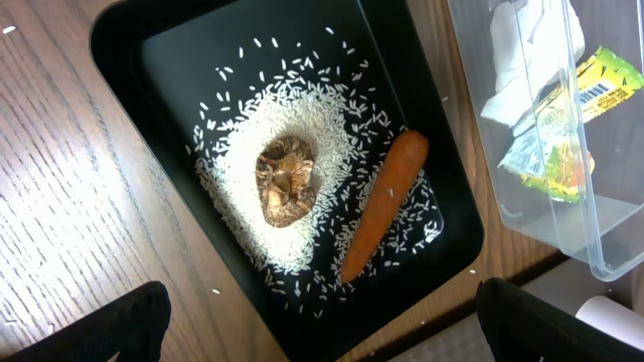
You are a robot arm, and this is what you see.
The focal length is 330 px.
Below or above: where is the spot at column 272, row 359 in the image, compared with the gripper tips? The spot at column 272, row 359 appears below the gripper tips in the image.
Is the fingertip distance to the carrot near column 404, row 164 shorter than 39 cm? yes
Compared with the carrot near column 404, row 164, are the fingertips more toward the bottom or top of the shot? The fingertips are nearer the bottom of the shot than the carrot near column 404, row 164.
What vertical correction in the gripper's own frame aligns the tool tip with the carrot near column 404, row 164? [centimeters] Move the gripper 2.7 cm down.
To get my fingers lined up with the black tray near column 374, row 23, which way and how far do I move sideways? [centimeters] Maybe 3.9 cm right.
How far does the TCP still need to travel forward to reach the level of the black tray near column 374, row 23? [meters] Roughly 0.203 m.
